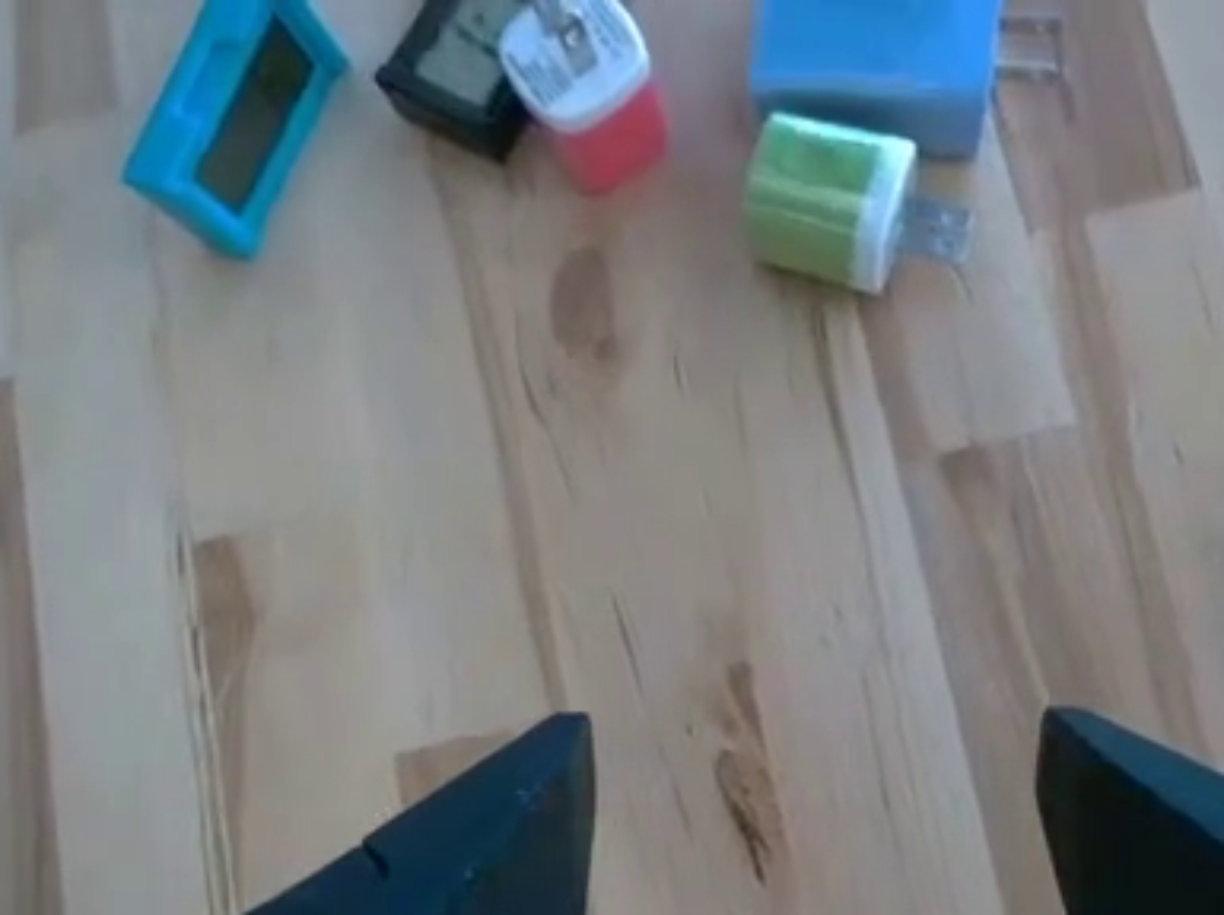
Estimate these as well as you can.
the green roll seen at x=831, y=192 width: 36mm
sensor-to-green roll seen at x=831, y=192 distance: 228mm
